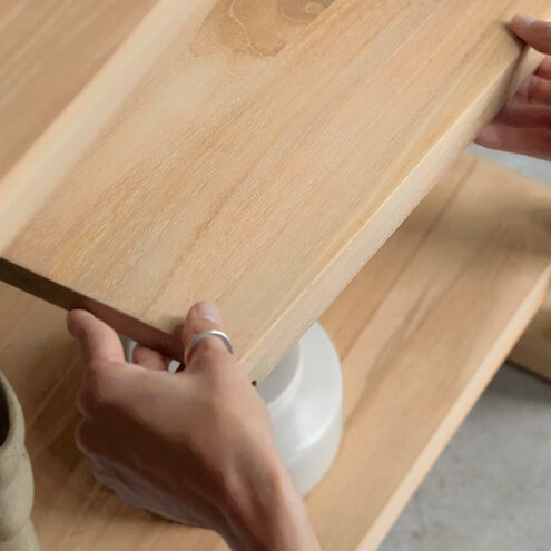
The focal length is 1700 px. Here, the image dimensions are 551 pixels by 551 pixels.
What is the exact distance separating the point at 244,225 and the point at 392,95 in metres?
0.14

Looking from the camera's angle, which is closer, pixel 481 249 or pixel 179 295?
pixel 179 295

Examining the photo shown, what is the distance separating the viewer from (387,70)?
1.12 metres

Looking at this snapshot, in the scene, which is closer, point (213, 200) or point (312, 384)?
point (213, 200)

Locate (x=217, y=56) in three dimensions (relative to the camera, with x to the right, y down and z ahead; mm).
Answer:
(-38, -145, 1123)

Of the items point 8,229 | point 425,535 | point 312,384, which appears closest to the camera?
point 8,229

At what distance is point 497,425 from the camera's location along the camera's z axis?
1741 mm

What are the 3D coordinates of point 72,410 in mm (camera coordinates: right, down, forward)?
(-157, 104, 1332)

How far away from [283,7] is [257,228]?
7.6 inches

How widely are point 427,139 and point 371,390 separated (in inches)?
17.9

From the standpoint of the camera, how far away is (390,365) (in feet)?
4.94

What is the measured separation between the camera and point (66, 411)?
4.37 feet

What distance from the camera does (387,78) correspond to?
112 centimetres

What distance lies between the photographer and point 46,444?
1319 millimetres

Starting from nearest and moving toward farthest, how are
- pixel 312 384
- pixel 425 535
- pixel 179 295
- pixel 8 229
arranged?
pixel 8 229 < pixel 179 295 < pixel 312 384 < pixel 425 535

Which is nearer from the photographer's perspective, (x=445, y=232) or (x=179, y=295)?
(x=179, y=295)

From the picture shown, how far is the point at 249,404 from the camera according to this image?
37.7 inches

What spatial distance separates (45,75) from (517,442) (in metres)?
1.14

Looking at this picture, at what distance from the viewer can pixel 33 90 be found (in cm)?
66

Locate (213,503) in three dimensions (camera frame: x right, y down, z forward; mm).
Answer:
(-35, 128, 971)

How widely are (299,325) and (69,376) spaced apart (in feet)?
1.18

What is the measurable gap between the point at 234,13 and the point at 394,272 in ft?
1.55

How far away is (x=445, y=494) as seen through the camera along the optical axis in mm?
1699
